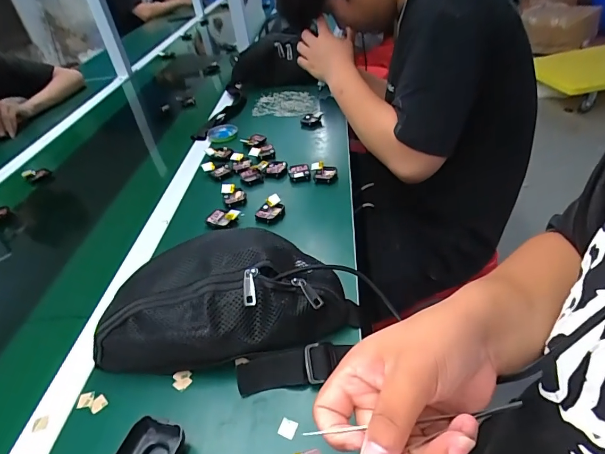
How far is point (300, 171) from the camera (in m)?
0.696
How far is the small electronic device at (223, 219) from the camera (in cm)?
61.5
